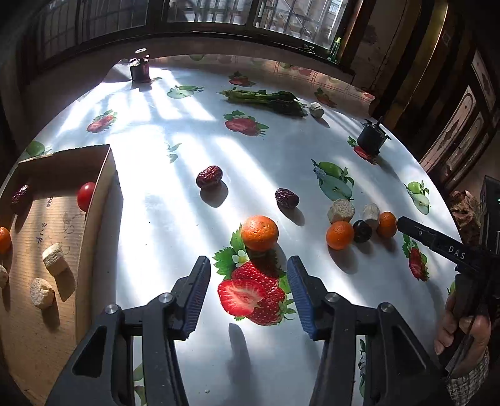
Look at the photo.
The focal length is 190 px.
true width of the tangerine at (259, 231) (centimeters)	3.2
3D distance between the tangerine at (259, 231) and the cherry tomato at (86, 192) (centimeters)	17.4
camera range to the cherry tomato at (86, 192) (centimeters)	13.8
